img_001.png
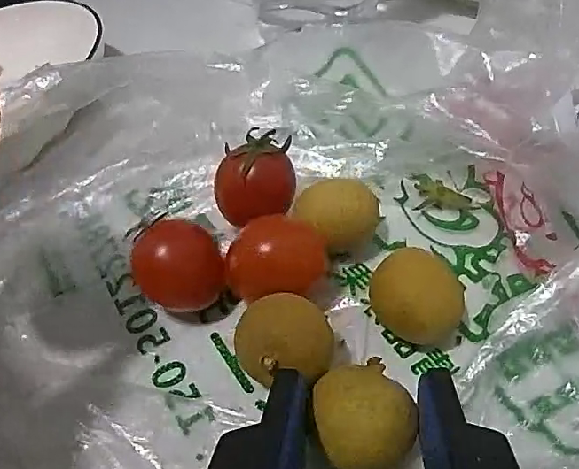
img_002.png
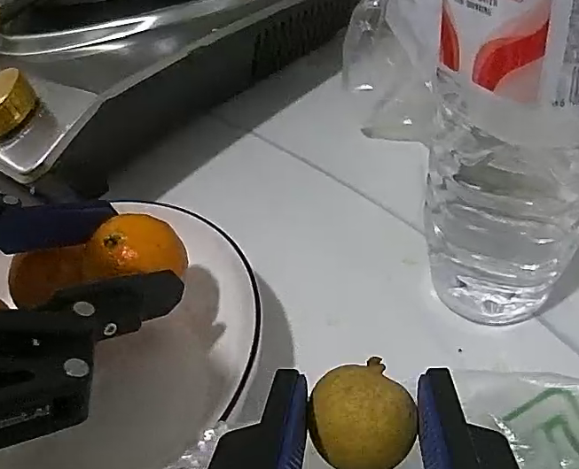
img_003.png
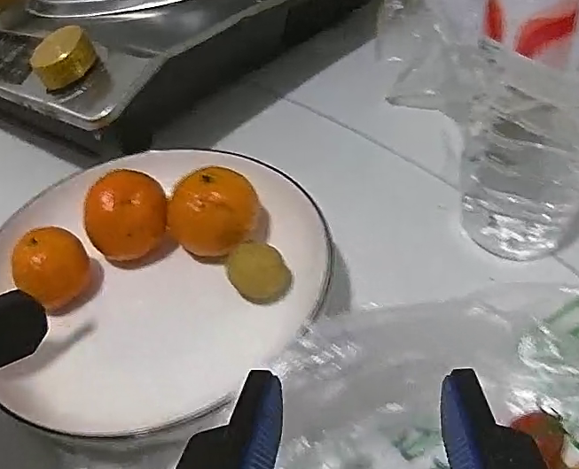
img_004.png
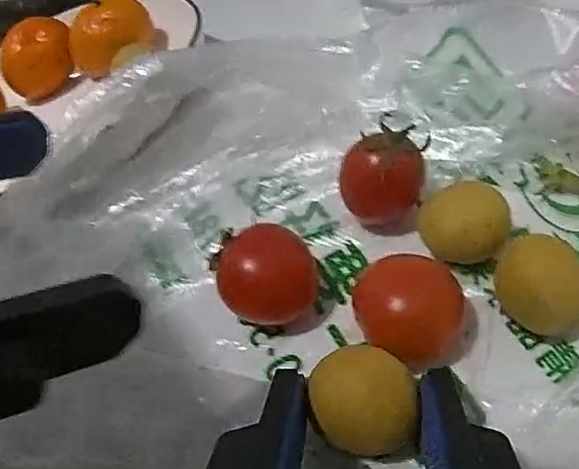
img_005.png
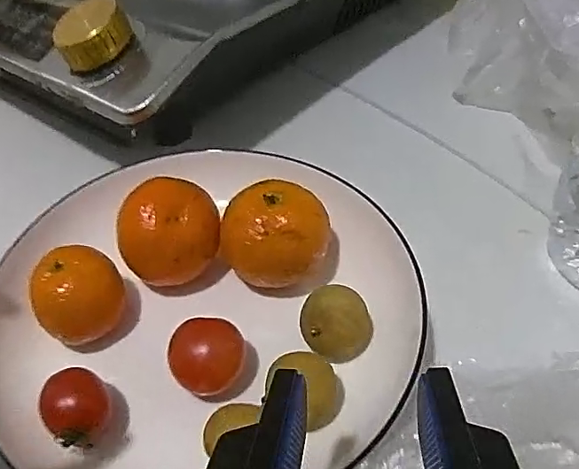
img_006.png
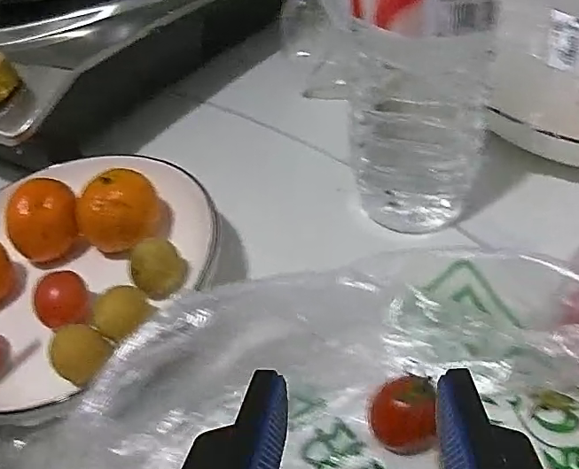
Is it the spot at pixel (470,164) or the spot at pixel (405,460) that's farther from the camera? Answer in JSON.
{"answer": "spot at pixel (470,164)"}
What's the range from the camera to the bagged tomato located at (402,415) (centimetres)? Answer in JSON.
{"answer_cm": 17.7}
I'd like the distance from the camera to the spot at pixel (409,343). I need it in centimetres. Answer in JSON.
{"answer_cm": 20.1}
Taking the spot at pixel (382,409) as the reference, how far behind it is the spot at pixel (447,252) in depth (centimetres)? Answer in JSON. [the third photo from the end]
{"answer_cm": 3.7}
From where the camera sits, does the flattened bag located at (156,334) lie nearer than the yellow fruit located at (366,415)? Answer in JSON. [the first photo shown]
{"answer": false}
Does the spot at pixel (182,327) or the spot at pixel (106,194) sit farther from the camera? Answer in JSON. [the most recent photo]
{"answer": "spot at pixel (106,194)"}
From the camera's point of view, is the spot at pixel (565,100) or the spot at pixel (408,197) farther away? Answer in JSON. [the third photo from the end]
{"answer": "spot at pixel (408,197)"}
